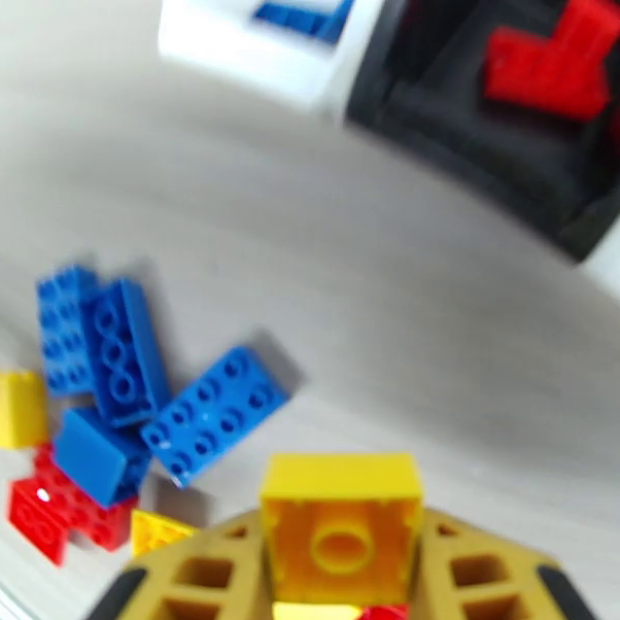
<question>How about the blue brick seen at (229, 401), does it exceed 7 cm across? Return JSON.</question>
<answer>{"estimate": false}</answer>
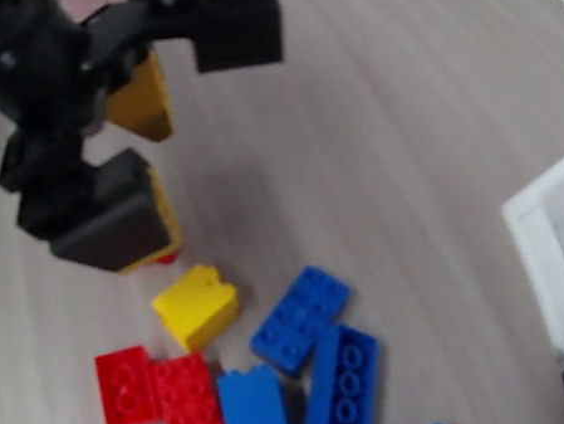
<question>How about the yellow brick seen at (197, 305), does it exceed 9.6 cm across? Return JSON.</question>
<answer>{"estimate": false}</answer>
